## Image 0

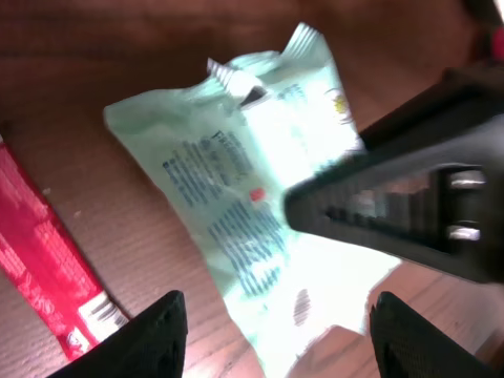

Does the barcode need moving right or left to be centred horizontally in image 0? Right.
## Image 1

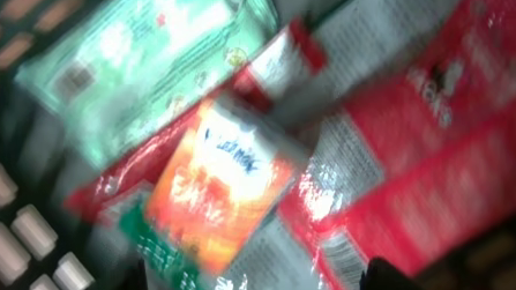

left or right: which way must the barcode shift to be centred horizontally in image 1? Left.
